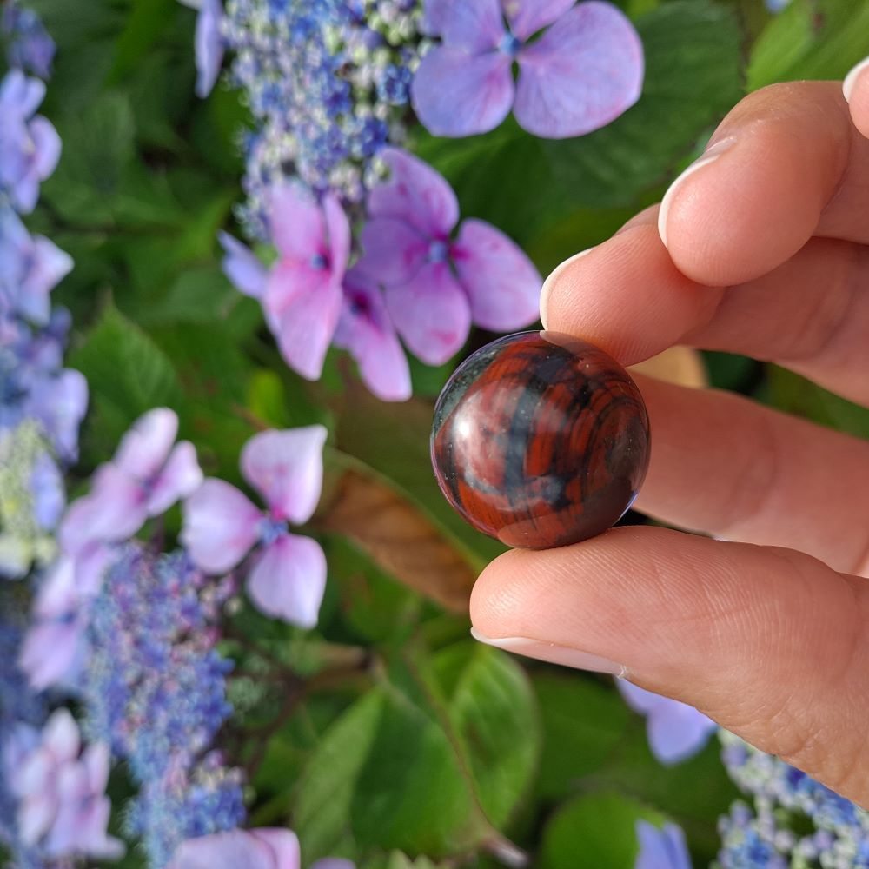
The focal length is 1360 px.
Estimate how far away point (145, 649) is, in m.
0.208
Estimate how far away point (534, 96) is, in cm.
17.7
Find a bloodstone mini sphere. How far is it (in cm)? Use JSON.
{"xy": [540, 440], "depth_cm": 14.0}
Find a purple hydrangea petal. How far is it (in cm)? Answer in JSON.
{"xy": [373, 339], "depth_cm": 19.4}
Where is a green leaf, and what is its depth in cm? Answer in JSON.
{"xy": [423, 758], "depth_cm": 20.9}
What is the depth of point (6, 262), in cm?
24.7
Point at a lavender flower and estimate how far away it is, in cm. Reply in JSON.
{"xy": [441, 262], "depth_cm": 19.0}
